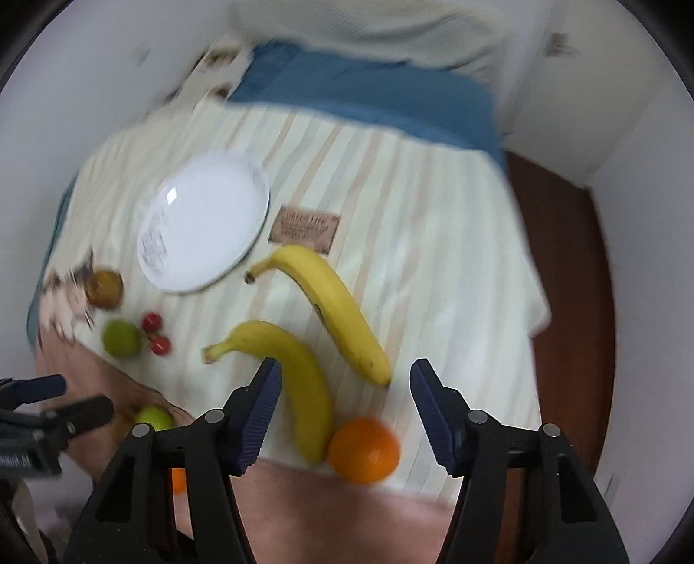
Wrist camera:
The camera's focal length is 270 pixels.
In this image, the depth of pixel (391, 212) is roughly 271 millimetres.
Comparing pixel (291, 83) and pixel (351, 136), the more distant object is pixel (291, 83).
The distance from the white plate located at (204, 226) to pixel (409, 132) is 320 millimetres.
